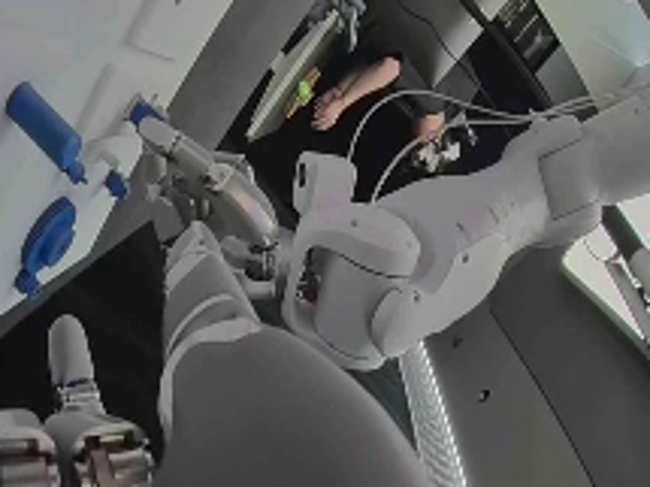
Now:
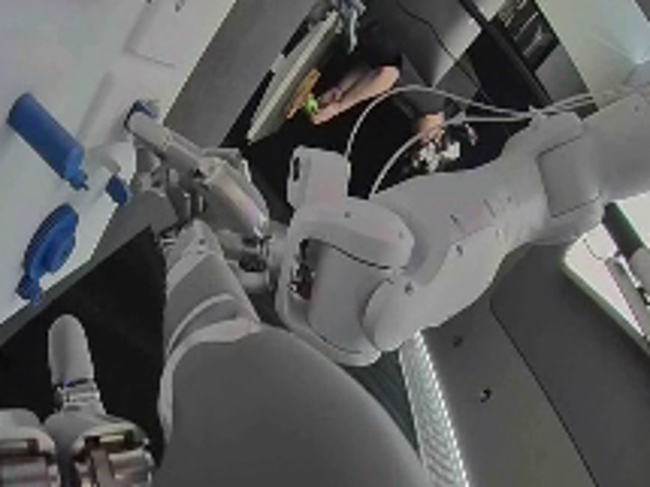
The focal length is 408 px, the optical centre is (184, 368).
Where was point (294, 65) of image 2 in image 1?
[295, 63]
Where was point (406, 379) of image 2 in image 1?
[404, 379]
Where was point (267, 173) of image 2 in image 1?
[270, 177]
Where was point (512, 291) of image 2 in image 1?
[511, 293]
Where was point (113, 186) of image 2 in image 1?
[112, 179]
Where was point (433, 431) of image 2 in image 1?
[431, 428]
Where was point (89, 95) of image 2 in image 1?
[88, 86]
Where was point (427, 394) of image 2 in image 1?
[425, 393]
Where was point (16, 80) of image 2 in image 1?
[14, 69]
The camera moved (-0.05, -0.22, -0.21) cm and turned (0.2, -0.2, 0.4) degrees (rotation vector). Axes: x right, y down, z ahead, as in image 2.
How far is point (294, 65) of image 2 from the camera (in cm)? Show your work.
In image 1: (295, 63)
Lens distortion: too large to triangulate
Depth by eye: about 146.8 cm
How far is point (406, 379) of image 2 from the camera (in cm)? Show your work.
In image 1: (404, 379)
Lens distortion: too large to triangulate
Depth by eye: about 251.7 cm
